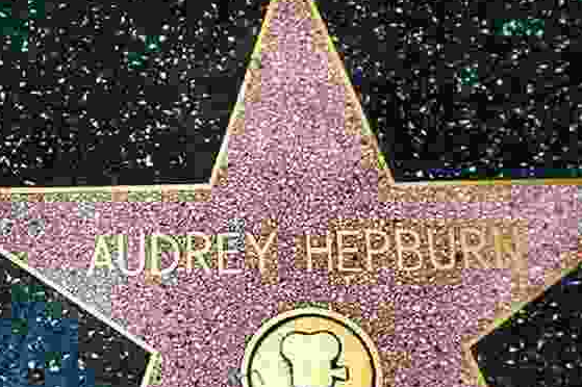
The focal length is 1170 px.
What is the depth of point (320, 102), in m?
1.375
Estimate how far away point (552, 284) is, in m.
1.348
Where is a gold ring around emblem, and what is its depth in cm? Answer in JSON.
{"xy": [311, 376], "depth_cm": 129.1}
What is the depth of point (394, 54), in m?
1.417
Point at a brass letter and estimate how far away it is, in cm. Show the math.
Pixel: (124, 256)
Edge pixels: (123, 234), (133, 276)
Apparent size = √((133 - 123)² + (276 - 234)²) = 43 px
Physical size ≈ 4.8 cm
Depth = focal length × physical size / apparent size = 1170 × 4.8 / 43 = 130.6 cm
